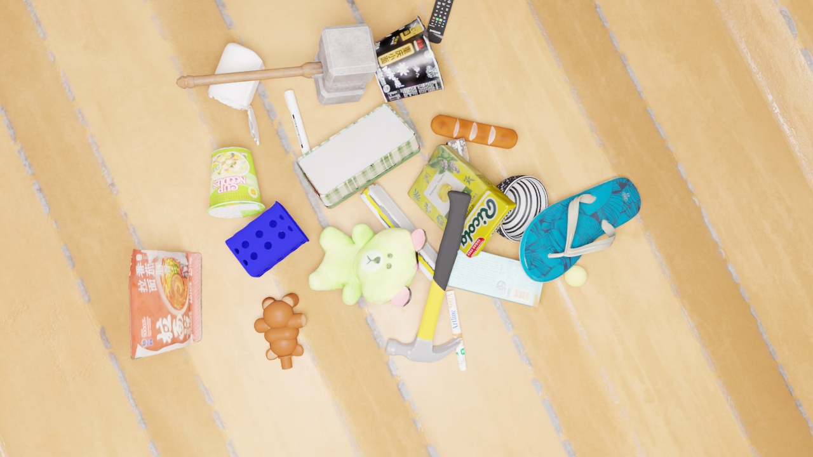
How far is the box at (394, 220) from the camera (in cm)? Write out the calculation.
Edge pixels: (366, 187), (434, 268)
Physical size ≈ 19.1 cm
Size in pixels = √((434 - 366)² + (268 - 187)²) = 106 px
Focal length ≈ 580 px
Distance = focal length × physical size / size in pixels = 580 × 19.1 / 106 = 104.5 cm
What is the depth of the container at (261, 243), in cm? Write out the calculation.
Edge pixels: (238, 262), (293, 219)
Physical size ≈ 12.3 cm
Size in pixels = √((293 - 238)² + (262 - 219)²) = 70 px
Distance = focal length × physical size / size in pixels = 580 × 12.3 / 70 = 101.9 cm
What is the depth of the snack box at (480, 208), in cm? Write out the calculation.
Edge pixels: (423, 167), (496, 231)
Physical size ≈ 17.1 cm
Size in pixels = √((496 - 423)² + (231 - 167)²) = 97 px
Distance = focal length × physical size / size in pixels = 580 × 17.1 / 97 = 102.2 cm
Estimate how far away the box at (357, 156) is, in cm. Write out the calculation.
Edge pixels: (311, 185), (407, 124)
Physical size ≈ 20.4 cm
Size in pixels = √((407 - 311)² + (185 - 124)²) = 114 px
Distance = focal length × physical size / size in pixels = 580 × 20.4 / 114 = 103.8 cm
